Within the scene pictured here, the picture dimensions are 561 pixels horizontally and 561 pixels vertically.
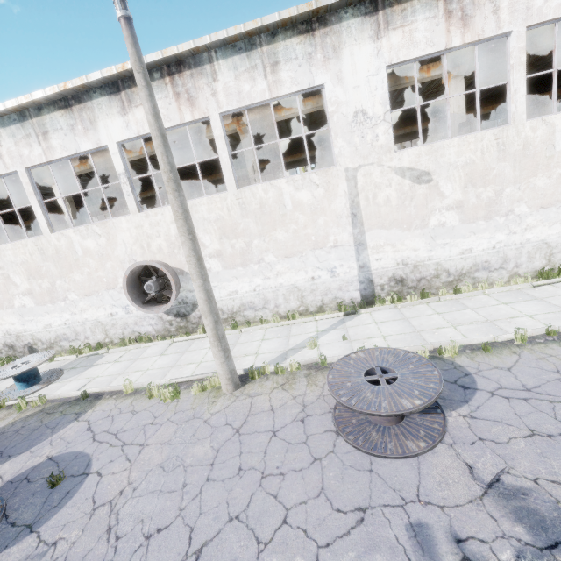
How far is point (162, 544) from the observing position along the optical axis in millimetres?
4109

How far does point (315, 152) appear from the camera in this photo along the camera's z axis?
78.5 ft

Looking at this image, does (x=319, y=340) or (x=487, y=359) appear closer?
(x=487, y=359)

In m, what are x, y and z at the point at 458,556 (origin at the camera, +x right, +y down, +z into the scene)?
(2.10, 3.24, 3.29)

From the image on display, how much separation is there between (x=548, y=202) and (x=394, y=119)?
761 inches

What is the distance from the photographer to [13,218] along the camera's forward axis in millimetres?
31578

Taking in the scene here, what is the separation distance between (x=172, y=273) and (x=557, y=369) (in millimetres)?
11714

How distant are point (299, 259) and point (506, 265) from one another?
7.54 meters

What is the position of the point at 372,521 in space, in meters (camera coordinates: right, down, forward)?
(1.25, 3.29, 3.83)

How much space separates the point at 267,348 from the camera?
9.41m

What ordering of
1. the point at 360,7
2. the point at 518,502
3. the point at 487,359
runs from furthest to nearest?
the point at 360,7
the point at 487,359
the point at 518,502

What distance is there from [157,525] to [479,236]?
1200cm

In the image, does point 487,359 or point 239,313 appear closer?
point 487,359

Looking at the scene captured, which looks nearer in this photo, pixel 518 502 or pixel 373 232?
pixel 518 502

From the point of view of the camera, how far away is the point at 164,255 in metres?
11.5

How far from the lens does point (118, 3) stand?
545 centimetres

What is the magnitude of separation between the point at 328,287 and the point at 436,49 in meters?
8.40

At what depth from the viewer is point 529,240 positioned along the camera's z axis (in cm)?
995

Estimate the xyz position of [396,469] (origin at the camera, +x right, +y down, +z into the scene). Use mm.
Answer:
(1847, 3004, 4461)

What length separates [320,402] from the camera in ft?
20.7

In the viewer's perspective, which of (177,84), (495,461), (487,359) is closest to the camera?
(495,461)

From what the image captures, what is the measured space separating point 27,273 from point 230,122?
11.2 meters

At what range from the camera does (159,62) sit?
9469 mm
